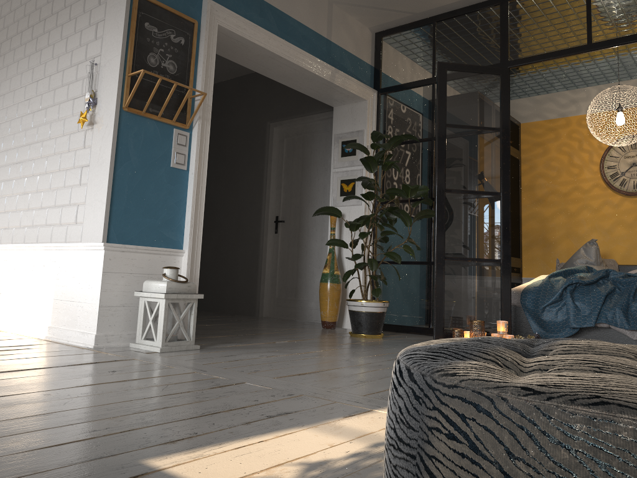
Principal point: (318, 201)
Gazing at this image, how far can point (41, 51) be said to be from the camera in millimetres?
4066

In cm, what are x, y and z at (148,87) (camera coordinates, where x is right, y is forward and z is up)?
(-108, 348, 72)

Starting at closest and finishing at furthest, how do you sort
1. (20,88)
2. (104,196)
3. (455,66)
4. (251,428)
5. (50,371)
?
(251,428) < (50,371) < (104,196) < (20,88) < (455,66)

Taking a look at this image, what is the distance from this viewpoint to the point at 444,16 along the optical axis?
5.21 metres

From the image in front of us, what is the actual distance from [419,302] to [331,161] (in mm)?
1666

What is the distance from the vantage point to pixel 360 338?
4355mm

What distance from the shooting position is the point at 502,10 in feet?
15.9

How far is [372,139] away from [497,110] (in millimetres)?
1114

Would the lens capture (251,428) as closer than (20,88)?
Yes

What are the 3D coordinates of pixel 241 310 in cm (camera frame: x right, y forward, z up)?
(-91, 648, -129)

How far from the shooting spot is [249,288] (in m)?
6.44

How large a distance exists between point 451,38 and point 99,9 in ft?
10.2

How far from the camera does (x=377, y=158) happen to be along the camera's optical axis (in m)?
4.85

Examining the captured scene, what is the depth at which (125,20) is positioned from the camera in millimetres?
3383

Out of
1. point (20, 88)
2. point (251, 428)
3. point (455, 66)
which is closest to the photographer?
point (251, 428)

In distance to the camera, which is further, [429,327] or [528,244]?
[528,244]

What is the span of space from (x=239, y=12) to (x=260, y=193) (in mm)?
2734

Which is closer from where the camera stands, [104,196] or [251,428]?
[251,428]

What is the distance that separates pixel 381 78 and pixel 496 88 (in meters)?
1.28

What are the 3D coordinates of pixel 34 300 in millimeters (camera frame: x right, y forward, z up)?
(-1877, 3637, -658)

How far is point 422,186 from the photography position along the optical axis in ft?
15.7

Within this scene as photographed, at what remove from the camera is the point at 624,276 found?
460 centimetres

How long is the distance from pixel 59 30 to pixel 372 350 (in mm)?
3117
